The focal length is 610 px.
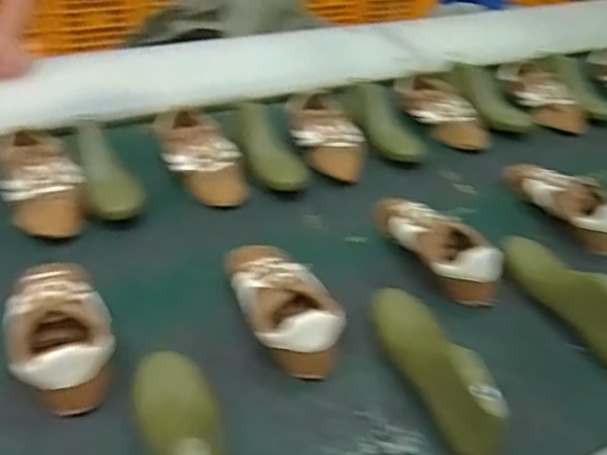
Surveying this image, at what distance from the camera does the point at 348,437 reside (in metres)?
0.619

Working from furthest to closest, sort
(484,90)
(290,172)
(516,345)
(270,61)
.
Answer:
1. (270,61)
2. (484,90)
3. (290,172)
4. (516,345)

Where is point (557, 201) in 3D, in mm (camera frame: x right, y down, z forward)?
(381, -38, 902)

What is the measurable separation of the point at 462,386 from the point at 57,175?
2.069 ft

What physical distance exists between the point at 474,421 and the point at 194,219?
0.502 m

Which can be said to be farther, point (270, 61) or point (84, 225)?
point (270, 61)

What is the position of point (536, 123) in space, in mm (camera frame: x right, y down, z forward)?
(449, -200, 1158)

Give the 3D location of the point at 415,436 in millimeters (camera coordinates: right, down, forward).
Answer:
(115, 217, 627)

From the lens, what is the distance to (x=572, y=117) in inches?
46.01

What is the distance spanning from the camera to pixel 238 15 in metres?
1.442

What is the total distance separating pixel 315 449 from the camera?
0.607 m

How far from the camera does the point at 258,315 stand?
0.691m

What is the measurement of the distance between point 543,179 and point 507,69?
42.2cm

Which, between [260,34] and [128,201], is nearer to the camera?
[128,201]

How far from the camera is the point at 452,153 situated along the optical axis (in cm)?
106.6

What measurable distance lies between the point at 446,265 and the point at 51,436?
0.481 metres

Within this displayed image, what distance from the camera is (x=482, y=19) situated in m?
1.700

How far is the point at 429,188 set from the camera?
0.982 m

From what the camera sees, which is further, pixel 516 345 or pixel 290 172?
pixel 290 172

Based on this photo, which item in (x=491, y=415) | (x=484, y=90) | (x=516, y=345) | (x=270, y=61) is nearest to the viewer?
(x=491, y=415)

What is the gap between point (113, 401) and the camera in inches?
24.92

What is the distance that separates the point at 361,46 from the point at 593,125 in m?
0.526

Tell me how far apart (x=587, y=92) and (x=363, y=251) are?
68.1cm
